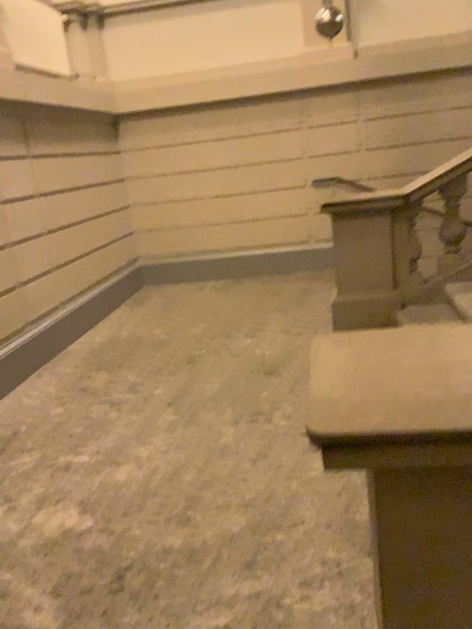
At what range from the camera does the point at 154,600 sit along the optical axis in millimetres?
1958

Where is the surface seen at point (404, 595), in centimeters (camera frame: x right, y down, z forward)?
(29, 49, 106)

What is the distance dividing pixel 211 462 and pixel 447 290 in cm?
237

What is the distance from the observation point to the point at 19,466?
118 inches

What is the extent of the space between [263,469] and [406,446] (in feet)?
5.87

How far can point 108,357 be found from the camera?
14.7 ft

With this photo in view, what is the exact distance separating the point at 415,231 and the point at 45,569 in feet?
10.8

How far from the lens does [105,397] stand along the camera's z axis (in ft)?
12.2

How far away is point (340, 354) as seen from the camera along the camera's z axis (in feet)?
3.76

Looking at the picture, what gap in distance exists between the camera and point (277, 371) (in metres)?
3.79

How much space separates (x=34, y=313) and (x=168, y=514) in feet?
8.71

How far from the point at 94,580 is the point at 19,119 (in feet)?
12.0

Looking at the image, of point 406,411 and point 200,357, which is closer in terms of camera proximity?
point 406,411

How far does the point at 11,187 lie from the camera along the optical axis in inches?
173

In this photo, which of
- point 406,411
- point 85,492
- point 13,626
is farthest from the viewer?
point 85,492

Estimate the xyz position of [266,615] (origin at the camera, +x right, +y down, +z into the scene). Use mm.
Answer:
(92, 911, 1840)

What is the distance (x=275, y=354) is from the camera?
13.4 ft

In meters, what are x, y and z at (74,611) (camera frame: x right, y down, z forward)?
(-0.52, 0.96, 1.95)

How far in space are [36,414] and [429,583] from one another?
2.99m

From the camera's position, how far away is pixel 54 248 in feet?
16.3

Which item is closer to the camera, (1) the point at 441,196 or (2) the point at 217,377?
(2) the point at 217,377

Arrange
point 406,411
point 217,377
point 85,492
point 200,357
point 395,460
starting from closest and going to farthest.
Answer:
1. point 406,411
2. point 395,460
3. point 85,492
4. point 217,377
5. point 200,357
